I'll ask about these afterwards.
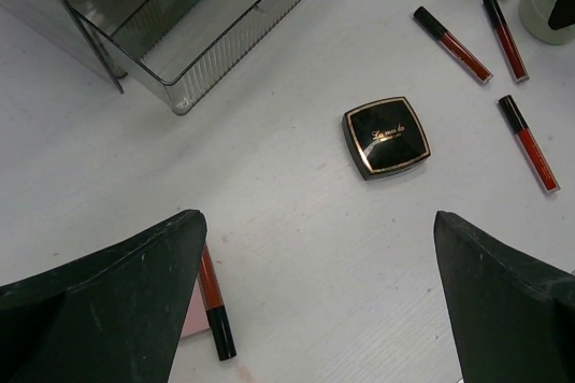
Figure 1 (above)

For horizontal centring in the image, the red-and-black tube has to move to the left.
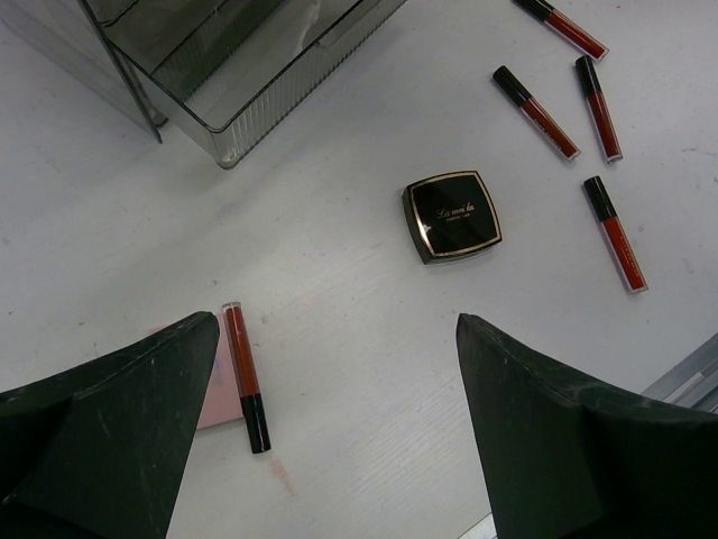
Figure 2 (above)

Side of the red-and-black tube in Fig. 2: left.
